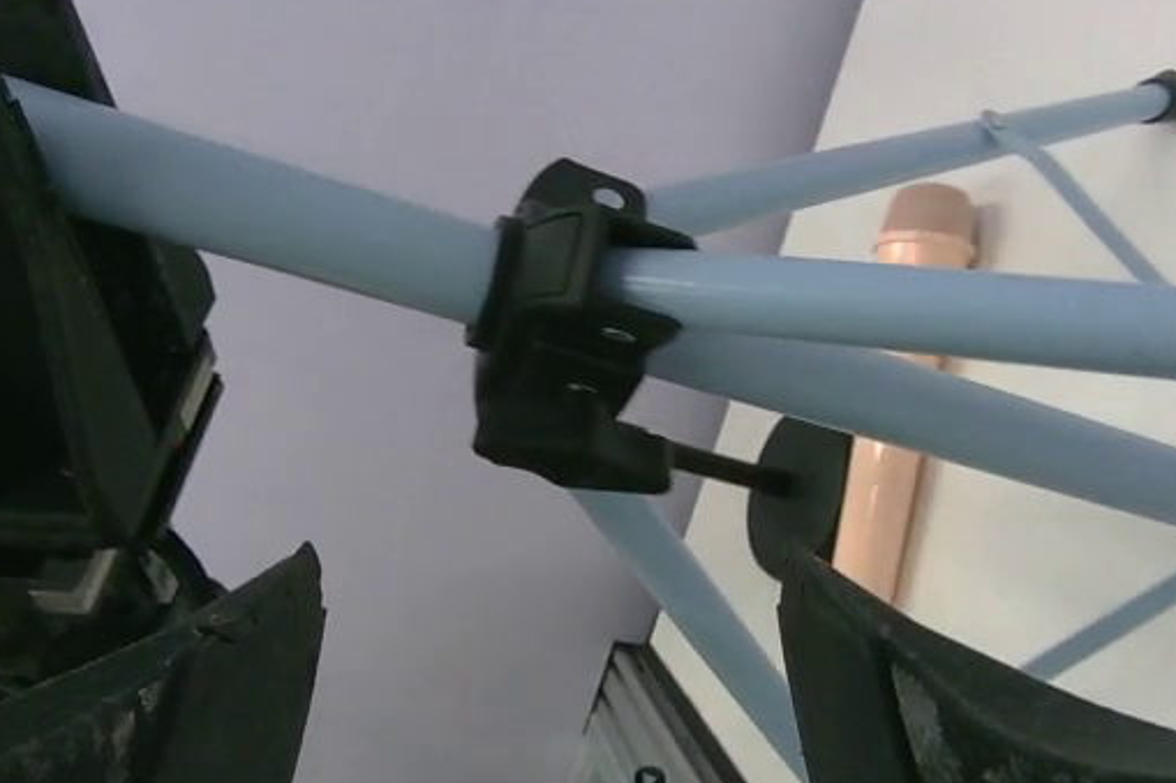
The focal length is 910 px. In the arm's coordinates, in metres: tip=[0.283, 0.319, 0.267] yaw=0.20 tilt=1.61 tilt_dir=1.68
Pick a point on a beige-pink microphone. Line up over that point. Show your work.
Beige-pink microphone: at (929, 229)
Spot straight below the gripper: right of the image
Error right in the image ≈ -0.036 m
Error up in the image ≈ 0.297 m
Image right, in the arm's axes = (cos(yaw), sin(yaw)) = (cos(0.20), sin(0.20)) = (0.980, 0.199)
Image up, in the arm's axes = (-sin(yaw), cos(yaw)) = (-0.199, 0.980)
Move = error right × image right + error up × image up = -0.036 × (0.980, 0.199) + 0.297 × (-0.199, 0.980) = (-0.094, 0.284) m
Target = tip + move = (0.283, 0.319) + (-0.094, 0.284) = (0.189, 0.603) m
Distance to move = √((-0.094)² + 0.284²) = 0.299 m
Lined up to begin with (within 0.02 m)? 0.299 ≥ 0.02, so no
